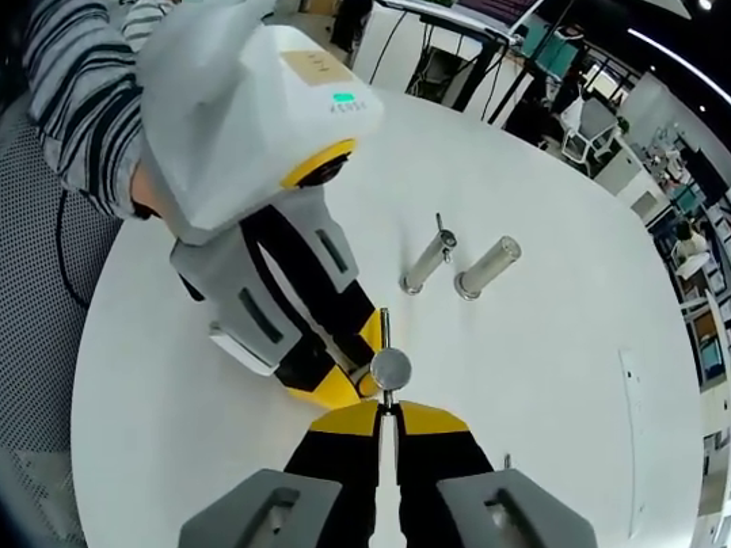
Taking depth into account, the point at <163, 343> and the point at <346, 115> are 17 cm apart.
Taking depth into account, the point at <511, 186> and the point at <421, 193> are 17 cm apart.
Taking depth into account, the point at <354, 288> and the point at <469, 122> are 43 cm apart.
